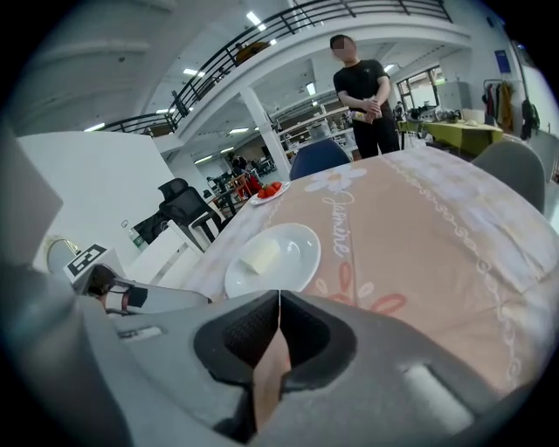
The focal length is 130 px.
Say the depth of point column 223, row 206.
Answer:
Approx. 1672 millimeters
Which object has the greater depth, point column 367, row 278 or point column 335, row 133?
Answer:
Point column 335, row 133
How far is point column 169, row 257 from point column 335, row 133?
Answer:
Approx. 2879 millimeters
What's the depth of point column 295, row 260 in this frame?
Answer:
Approx. 165 millimeters
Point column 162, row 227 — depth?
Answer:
Approx. 921 millimeters
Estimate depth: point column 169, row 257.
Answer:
Approx. 432 millimeters
